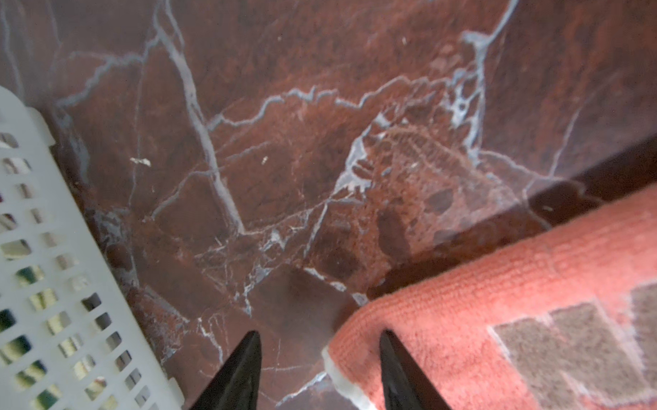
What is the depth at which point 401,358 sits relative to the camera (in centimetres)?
7.6

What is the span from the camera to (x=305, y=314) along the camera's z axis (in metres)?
0.106

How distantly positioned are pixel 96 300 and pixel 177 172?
0.073 m

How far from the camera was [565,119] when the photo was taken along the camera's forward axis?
0.216 ft

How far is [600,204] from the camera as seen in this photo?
69 mm

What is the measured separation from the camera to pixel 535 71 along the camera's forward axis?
2.56 inches

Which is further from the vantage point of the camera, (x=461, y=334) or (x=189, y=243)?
(x=189, y=243)

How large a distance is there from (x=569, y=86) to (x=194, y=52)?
11.6 centimetres

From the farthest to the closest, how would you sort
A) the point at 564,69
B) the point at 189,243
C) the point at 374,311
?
the point at 189,243, the point at 374,311, the point at 564,69

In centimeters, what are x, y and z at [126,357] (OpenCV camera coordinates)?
(-10.2, 7.2, 11.8)

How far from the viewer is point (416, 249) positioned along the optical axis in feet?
0.280

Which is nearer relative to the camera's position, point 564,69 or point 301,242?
point 564,69

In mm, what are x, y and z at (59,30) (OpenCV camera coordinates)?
(-116, -71, 102)

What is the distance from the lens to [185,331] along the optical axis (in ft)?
0.431

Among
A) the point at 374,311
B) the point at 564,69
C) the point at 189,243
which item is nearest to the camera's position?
the point at 564,69

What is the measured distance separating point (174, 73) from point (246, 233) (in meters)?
0.065

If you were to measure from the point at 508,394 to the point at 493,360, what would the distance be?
0.045 ft

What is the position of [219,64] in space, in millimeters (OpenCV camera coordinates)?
(-40, -48, 87)

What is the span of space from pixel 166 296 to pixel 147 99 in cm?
9.2

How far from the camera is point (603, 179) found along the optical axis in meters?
0.067

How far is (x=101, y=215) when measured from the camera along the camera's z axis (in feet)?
0.412

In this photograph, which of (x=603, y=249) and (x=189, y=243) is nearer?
(x=603, y=249)

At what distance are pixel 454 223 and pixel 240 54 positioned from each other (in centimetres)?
9.0
